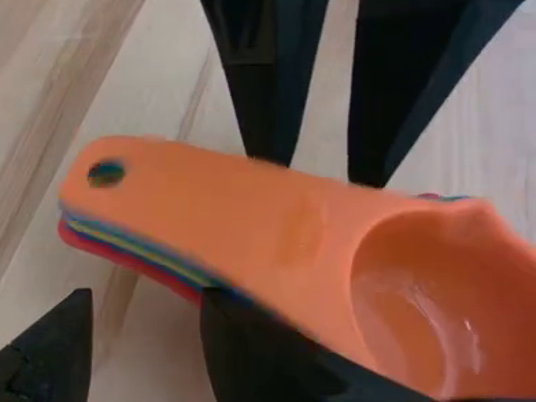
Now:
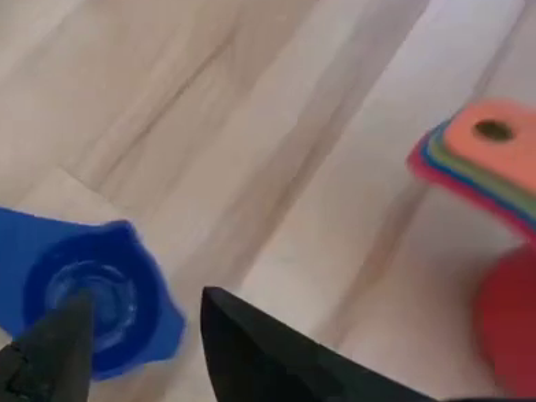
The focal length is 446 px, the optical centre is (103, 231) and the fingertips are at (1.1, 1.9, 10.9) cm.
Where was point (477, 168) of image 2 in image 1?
[94, 221]
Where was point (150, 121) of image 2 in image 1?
out of view
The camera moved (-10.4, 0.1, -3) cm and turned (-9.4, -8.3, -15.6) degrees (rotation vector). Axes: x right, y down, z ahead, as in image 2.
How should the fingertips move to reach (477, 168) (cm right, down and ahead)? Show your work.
In image 1: (94, 221)
Lens distortion: small
Without the rotation = (94, 221) rotated by (9.4, 8.3, 15.6) degrees = (172, 154)
Shift in x = 172 − 477 = -305 px
Pixels from centre = 172 − 103 = 69 px
Depth = (focal length × move right − pixels from centre × move ahead) / shift = (446 × (-10.4) − 69 × (-3)) / (-305) = (-4638.4 − (-207)) / (-305) = -4431.4 / (-305) = 14.5 cm
Right of the camera ≈ 12.4 cm
Down from the camera ≈ -2.1 cm
From the fingertips = (right, down, depth) − fingertips = (12.4, -2.1, 14.5) − (1.1, 1.9, 10.9) = (11.3, -4.0, 3.6) cm
Between the fingers? no
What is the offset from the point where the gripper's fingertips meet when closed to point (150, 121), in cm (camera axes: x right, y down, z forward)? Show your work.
In image 1: out of view, so can't triangulate
Depth ≈ 20.3 cm
Right of the camera = (x − centre x) × depth / focal length = (150 − 103) × 20.3 / 446 = 2.1 cm
Down from the camera = (y − centre y) × depth / focal length = (121 − 231) × 20.3 / 446 = -5.0 cm
From the fingertips = (right, down, depth) − fingertips = (2.1, -5.0, 20.3) − (1.1, 1.9, 10.9) = (1.0, -6.9, 9.4) cm
Between the fingers? no
